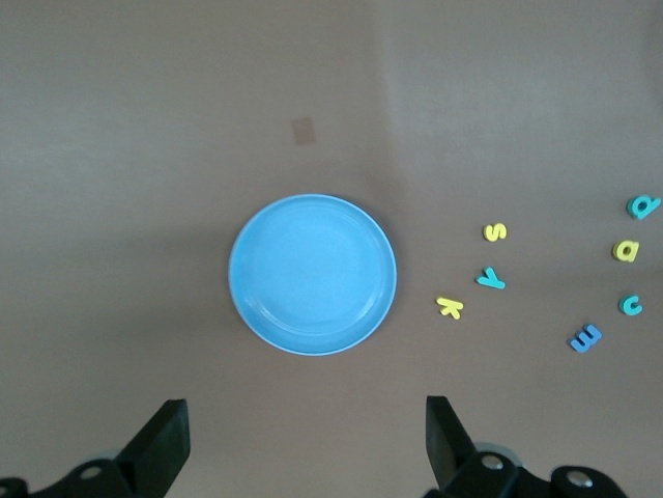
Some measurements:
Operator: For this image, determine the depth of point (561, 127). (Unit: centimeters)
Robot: Close to 46.2 centimeters.
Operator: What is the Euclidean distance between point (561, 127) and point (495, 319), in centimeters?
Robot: Roughly 24.2 centimeters.
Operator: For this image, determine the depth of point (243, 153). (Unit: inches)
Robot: 18.4 inches.
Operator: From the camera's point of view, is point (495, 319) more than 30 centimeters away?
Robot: yes
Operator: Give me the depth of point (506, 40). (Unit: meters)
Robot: The camera is 0.443 meters from point (506, 40).
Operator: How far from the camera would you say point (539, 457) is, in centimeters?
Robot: Its depth is about 55.0 centimeters.
